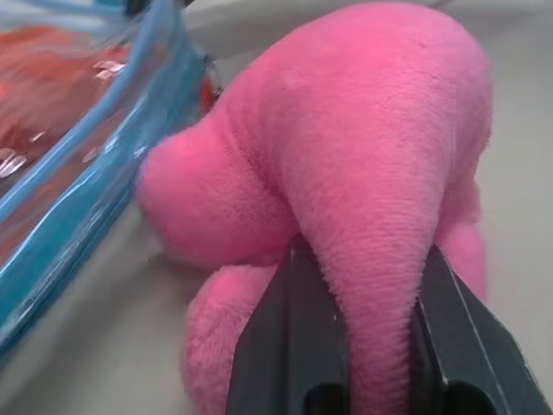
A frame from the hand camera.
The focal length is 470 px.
Input: From the point at x=232, y=137, how far is the point at x=474, y=309? In millimetres, please. A rough figure will do.
Output: 63 millimeters.
Input: Distance of the point at x=303, y=274 from the lens? In millimetres, please. A rough figure will do.
Output: 68 millimeters.
Input: camera to the point at x=349, y=197 distance pls
In millimetres, please. A rough figure will do.
Output: 68 millimeters.
Input: Depth estimate for the point at x=232, y=137, please. In millimetres, please. A rough figure will do.
Output: 105 millimeters.
